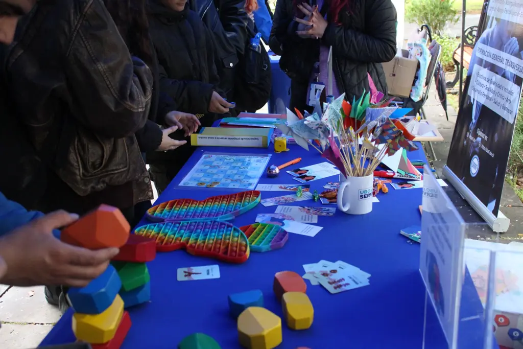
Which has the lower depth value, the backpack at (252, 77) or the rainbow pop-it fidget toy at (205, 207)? Pretty sure it's the rainbow pop-it fidget toy.
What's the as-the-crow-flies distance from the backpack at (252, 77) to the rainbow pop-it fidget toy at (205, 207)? My estimate is 1.396 metres.
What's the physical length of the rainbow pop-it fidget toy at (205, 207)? It measures roughly 0.288 metres.
